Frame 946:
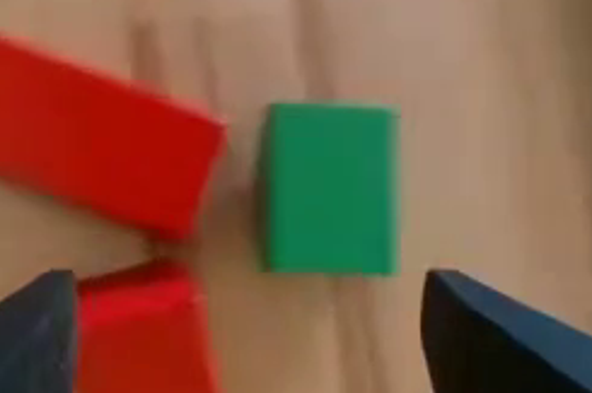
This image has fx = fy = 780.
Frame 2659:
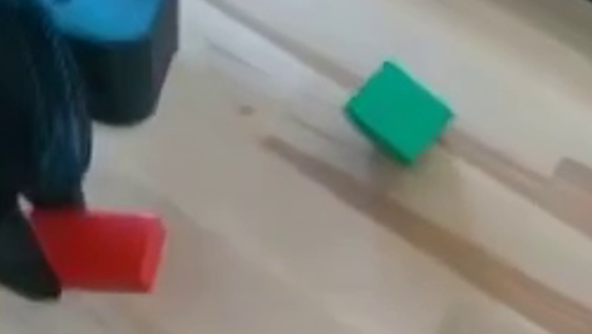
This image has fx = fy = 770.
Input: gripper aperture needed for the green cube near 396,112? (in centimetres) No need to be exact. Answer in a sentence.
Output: In reality, the green cube near 396,112 is 4 cm wide.
